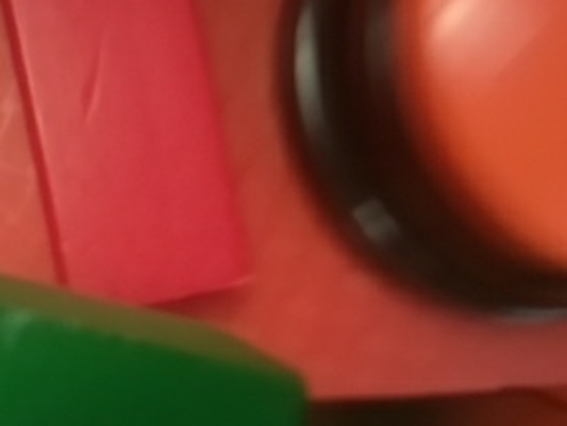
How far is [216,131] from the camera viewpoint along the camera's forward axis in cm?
10.3

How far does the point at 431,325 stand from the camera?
131 millimetres

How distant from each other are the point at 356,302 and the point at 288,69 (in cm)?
4.3

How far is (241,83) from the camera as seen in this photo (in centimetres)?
12.1

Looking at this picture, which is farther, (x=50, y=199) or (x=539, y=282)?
(x=539, y=282)

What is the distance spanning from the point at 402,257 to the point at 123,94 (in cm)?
5.2

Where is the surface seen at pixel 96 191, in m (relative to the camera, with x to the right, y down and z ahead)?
(-0.027, -0.003, 0.097)

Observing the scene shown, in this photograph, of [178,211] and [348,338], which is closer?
[178,211]

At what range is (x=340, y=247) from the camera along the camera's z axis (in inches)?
4.93

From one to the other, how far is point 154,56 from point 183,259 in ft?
0.099

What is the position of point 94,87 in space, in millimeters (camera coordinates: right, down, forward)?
(-27, -19, 98)

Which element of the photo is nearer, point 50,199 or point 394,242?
point 50,199

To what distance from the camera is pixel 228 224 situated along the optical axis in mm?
103

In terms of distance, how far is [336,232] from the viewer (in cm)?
12.5

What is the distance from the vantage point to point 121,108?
0.099 metres

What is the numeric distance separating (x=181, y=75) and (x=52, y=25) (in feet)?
0.066

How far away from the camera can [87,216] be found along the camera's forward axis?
97 mm

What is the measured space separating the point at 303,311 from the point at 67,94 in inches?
2.18

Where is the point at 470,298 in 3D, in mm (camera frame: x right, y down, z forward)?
(31, 14, 122)

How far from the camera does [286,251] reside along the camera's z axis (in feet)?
0.400
